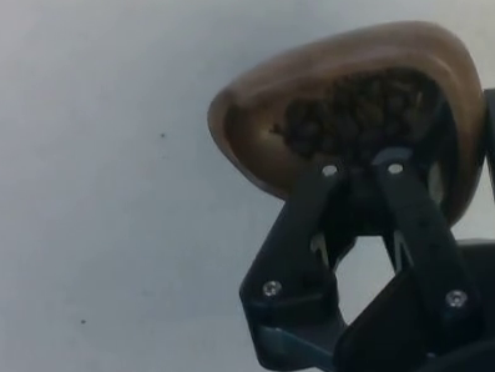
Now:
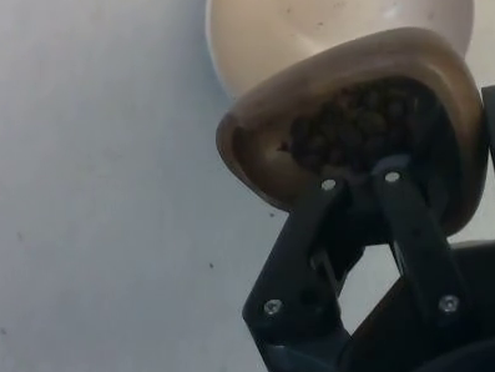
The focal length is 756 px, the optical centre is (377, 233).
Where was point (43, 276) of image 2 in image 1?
hidden
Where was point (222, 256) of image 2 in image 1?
hidden
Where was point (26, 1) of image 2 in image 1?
out of view
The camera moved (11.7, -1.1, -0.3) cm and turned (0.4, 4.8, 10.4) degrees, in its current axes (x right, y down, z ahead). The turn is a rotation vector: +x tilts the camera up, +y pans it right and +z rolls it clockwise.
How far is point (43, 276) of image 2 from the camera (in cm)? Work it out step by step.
Match in image 1: hidden, so can't triangulate
Depth: about 43.6 cm
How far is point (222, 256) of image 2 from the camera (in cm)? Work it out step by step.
Match in image 1: hidden, so can't triangulate
Depth: about 45.0 cm
